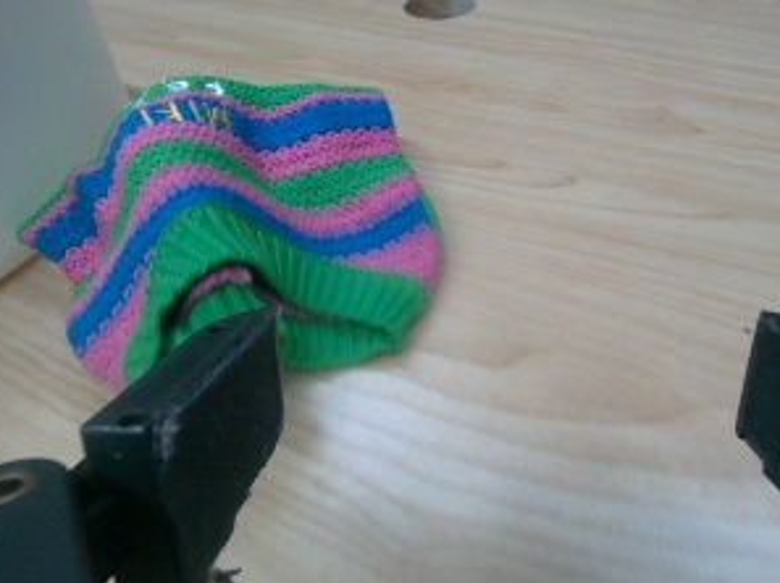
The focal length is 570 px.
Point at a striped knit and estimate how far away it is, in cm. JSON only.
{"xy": [248, 203], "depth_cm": 18.3}
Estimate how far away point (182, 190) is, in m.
0.164
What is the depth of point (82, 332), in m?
0.169
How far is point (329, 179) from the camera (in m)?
0.224
